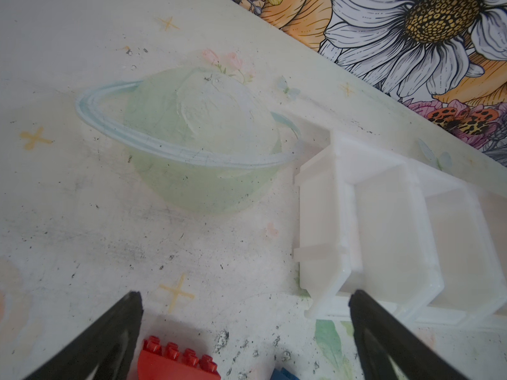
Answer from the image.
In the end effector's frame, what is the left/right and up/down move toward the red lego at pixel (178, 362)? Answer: Left by 0.052 metres and down by 0.093 metres
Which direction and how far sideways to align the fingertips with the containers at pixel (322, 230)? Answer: Right by 0.075 metres
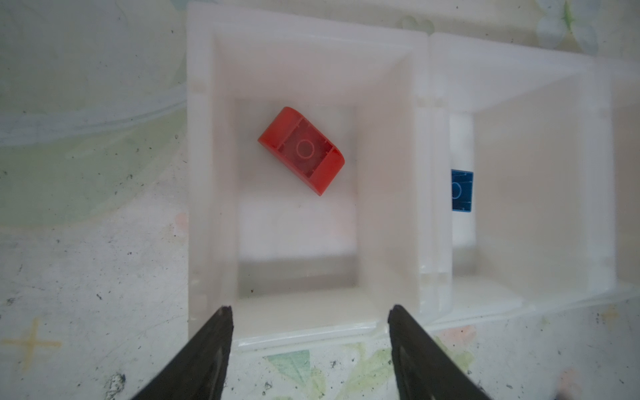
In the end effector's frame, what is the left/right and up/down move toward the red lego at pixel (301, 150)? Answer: Left by 0.008 metres and up by 0.041 metres
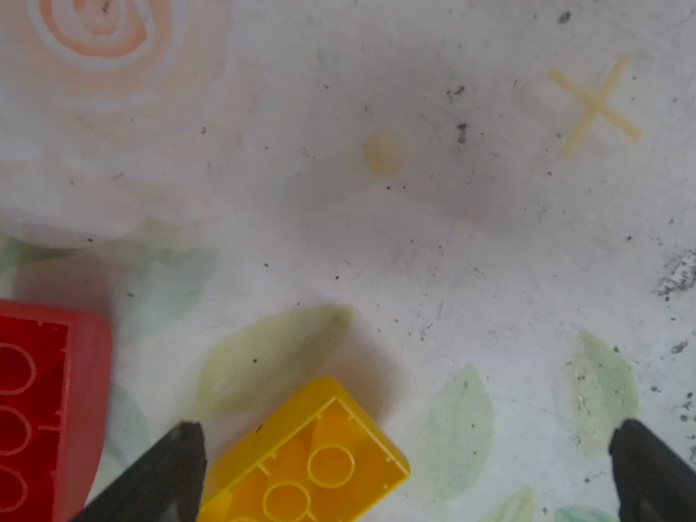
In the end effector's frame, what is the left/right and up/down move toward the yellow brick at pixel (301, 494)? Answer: Left by 0.031 metres and down by 0.035 metres
